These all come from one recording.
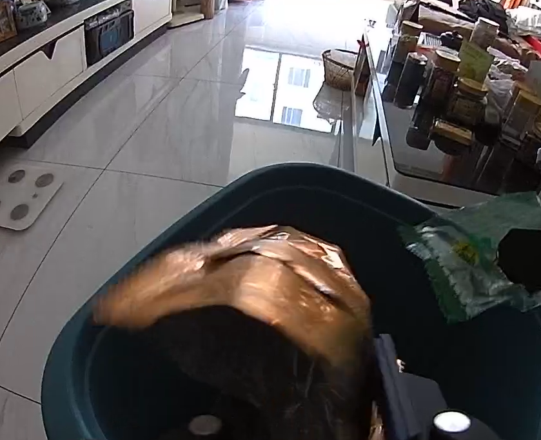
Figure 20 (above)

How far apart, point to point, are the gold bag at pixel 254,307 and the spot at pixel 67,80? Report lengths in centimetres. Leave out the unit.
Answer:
181.7
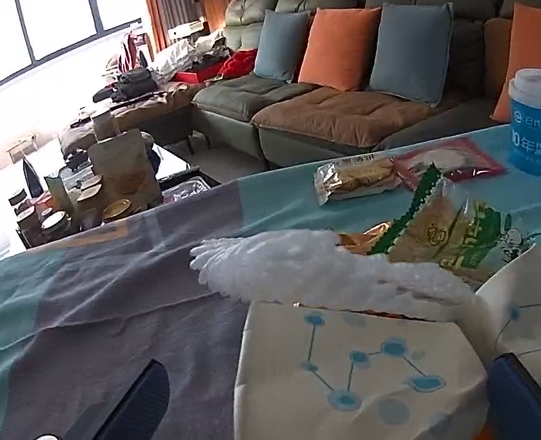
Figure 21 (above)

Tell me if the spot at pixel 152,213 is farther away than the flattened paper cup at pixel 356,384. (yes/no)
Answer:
Yes.
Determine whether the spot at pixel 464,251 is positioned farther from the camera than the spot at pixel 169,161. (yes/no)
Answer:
No.
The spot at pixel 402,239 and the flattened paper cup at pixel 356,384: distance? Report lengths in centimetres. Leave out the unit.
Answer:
9.2
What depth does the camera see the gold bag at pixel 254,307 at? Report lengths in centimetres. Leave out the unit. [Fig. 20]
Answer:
8.7
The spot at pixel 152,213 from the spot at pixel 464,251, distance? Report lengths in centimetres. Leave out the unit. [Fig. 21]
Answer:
25.4
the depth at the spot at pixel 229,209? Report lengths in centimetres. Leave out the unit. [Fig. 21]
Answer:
30.6
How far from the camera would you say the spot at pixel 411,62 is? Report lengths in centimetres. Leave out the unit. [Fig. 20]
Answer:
99.2
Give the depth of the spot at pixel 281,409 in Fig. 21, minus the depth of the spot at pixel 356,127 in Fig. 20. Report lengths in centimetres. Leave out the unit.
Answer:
-151.6
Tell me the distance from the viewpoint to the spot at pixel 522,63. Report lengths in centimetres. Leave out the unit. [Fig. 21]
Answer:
97.4
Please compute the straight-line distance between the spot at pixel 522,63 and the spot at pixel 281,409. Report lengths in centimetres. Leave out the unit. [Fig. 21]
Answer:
128.1
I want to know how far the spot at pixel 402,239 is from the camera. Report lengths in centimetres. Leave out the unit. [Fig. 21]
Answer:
17.7
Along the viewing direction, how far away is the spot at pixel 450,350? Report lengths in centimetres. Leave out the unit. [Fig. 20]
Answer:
19.5
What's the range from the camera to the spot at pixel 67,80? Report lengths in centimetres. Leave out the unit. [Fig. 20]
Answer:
152.2
